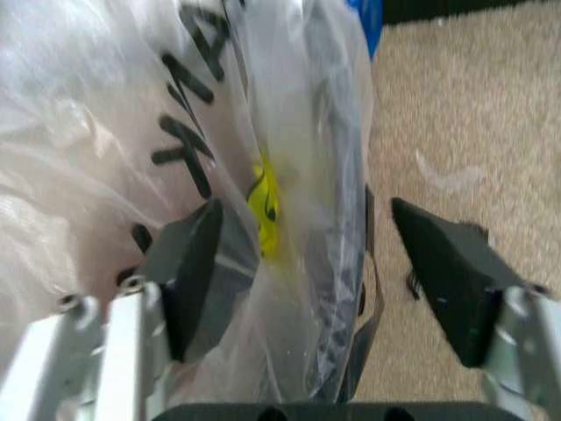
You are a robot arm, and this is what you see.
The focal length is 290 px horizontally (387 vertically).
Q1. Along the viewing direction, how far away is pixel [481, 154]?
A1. 12.9 inches

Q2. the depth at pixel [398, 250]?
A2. 12.9 inches

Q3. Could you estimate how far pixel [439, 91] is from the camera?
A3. 14.0 inches

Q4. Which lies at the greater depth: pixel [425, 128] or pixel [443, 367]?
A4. pixel [425, 128]

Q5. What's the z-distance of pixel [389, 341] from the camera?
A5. 12.1 inches

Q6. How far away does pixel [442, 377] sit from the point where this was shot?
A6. 11.3 inches

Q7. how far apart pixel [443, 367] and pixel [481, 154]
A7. 7.3 inches

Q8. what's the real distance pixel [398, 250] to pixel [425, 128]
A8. 4.8 inches

